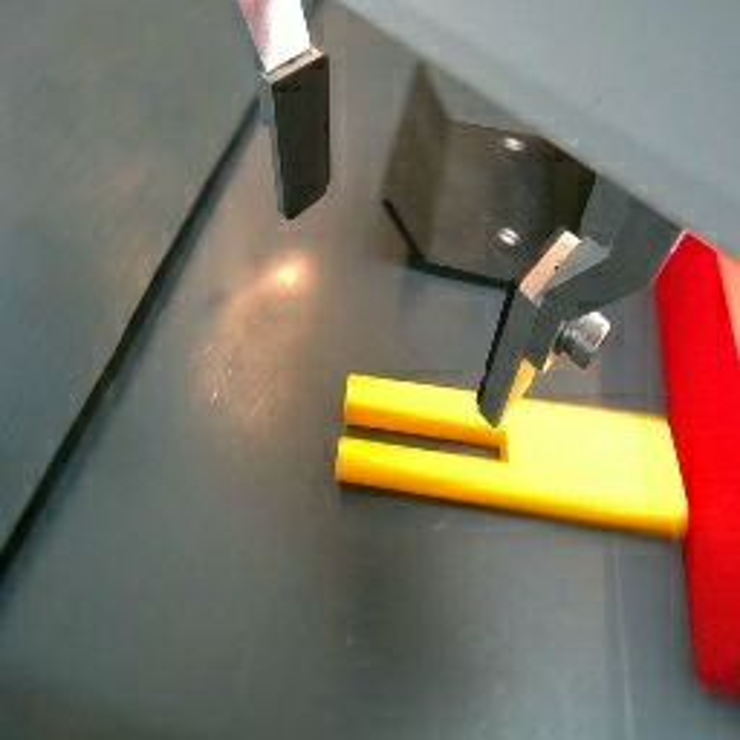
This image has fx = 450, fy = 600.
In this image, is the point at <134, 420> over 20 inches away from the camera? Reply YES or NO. NO
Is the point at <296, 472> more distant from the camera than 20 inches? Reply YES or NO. NO
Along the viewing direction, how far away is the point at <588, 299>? Roughly 3.6 inches from the viewpoint.
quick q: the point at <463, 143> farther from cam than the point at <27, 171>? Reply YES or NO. YES
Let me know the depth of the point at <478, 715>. Around 6.5 inches.
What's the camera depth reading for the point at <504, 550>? 7.7 inches or so.
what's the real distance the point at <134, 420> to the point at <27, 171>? Estimated: 4.1 inches.
